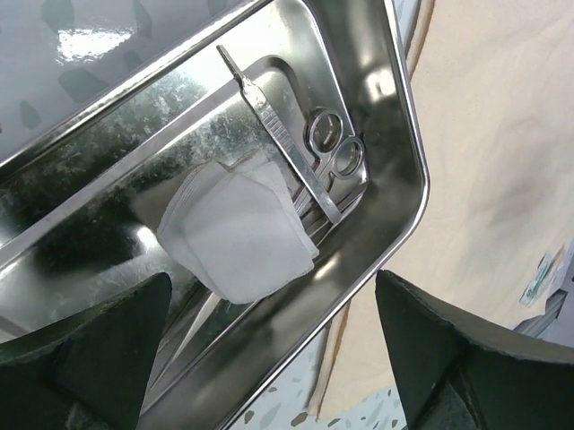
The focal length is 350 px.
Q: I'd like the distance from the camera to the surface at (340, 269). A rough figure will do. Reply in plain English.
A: The camera is 22 centimeters from the surface at (340, 269).
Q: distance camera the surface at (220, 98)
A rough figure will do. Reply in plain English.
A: About 16 centimeters from the camera.
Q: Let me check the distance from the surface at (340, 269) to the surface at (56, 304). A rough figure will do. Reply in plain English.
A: My estimate is 15 centimeters.
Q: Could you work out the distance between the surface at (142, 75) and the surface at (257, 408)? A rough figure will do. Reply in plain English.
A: Straight line: 25 centimeters.
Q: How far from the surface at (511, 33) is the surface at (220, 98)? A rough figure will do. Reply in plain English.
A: 26 centimeters
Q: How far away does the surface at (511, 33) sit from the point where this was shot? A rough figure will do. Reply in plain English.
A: Maybe 28 centimeters.
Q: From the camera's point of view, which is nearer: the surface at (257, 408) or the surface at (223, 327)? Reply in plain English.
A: The nearer one is the surface at (223, 327).
